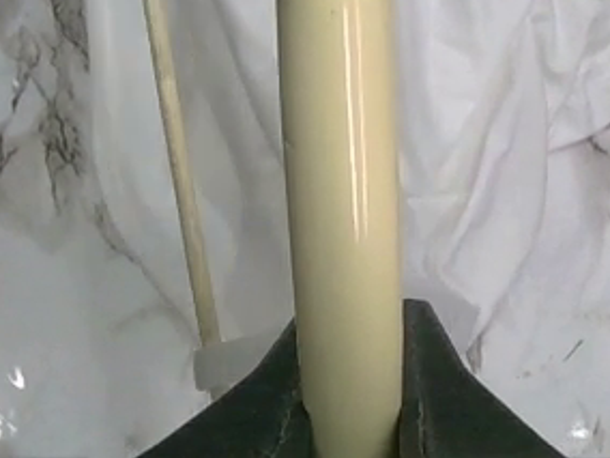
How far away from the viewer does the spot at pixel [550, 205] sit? About 38.1 centimetres
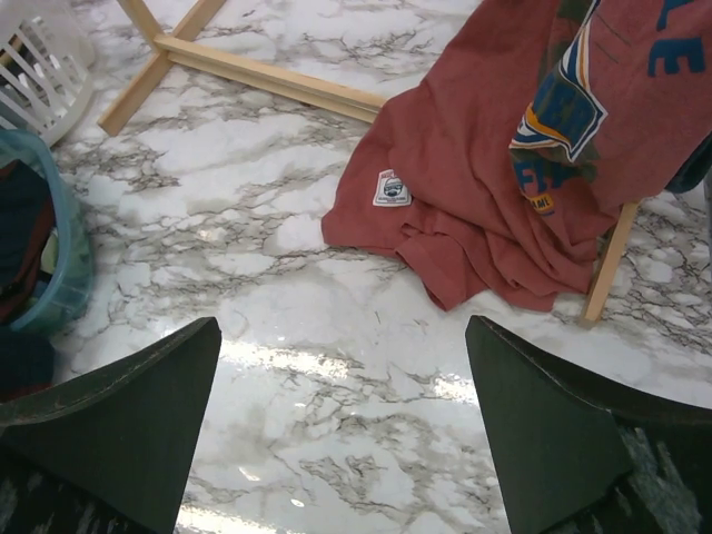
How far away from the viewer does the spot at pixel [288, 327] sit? About 42.9 centimetres
